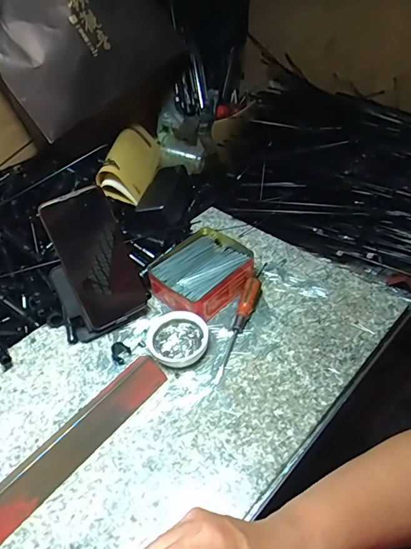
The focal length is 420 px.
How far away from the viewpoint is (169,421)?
46.2cm

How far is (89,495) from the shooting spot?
41.3 centimetres

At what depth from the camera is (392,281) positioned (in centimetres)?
60.0

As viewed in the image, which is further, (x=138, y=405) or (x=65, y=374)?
(x=65, y=374)

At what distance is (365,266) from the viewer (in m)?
0.625

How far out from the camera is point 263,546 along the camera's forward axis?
10.57 inches

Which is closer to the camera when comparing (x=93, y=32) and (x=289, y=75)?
(x=93, y=32)

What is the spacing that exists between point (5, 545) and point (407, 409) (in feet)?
2.814

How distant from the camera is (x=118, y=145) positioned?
2.488ft

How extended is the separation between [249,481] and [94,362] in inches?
9.23

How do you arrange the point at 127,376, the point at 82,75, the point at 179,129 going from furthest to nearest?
the point at 179,129, the point at 82,75, the point at 127,376

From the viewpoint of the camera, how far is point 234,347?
1.703 feet

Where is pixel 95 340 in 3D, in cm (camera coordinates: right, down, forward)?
(-14.4, 8.6, 55.1)

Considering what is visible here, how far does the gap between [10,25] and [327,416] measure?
24.88 inches

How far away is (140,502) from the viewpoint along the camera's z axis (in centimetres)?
40.5

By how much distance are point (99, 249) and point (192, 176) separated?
0.318 m

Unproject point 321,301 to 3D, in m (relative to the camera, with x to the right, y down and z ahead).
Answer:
(0.156, 0.036, 0.568)

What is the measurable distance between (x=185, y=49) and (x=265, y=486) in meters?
0.733

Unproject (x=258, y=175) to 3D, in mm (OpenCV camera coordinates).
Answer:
(93, -173, 737)

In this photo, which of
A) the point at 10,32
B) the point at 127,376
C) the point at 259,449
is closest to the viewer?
the point at 259,449

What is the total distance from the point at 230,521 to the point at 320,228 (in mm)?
474

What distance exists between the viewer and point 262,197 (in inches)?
28.14

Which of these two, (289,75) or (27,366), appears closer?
(27,366)
